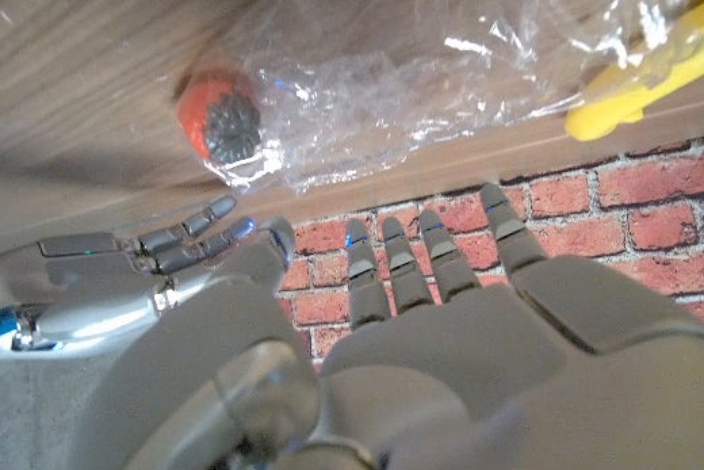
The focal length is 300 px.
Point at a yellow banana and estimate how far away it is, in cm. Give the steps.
Position in the image: (688, 48)
Opposite edges: (670, 30), (700, 75)
Apparent size = √((700 - 670)² + (75 - 30)²) = 54 px
Real size ≈ 3.1 cm
Depth = focal length · real size / apparent size = 300 · 3.1 / 54 = 17.2 cm
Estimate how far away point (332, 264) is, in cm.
63.9
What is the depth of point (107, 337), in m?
0.198
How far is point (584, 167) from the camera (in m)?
0.506
